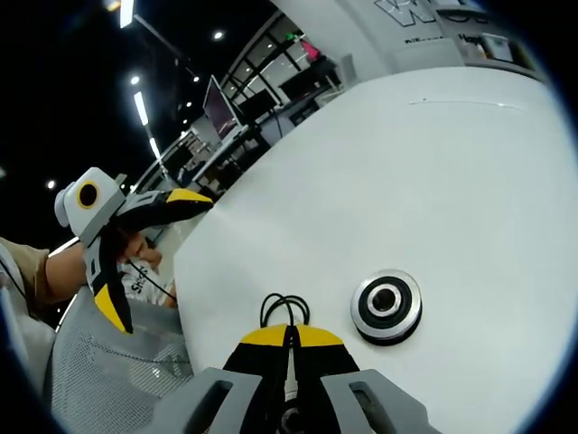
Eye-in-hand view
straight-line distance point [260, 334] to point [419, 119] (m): 0.348
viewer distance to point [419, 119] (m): 0.221
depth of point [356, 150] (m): 0.262
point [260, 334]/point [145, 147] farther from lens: point [145, 147]
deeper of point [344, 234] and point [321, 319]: point [344, 234]
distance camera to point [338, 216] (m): 0.190
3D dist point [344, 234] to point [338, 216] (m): 0.028
